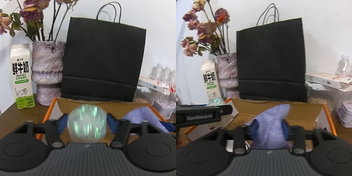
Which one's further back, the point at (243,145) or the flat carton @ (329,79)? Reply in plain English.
The flat carton @ (329,79) is deeper.
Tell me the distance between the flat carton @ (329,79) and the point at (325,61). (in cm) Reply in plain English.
I get 14.4 cm.
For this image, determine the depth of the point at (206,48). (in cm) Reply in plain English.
Approximately 43.0 cm.
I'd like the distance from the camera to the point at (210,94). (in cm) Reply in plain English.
The camera is 43.6 cm from the point at (210,94).
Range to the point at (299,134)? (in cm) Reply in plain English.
The camera is 7.5 cm from the point at (299,134).
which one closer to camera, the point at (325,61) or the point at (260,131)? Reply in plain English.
The point at (260,131) is closer.
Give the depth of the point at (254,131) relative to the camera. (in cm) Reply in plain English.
It's about 9.5 cm away.
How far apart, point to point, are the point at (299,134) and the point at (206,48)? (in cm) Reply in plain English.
It's about 54.1 cm.
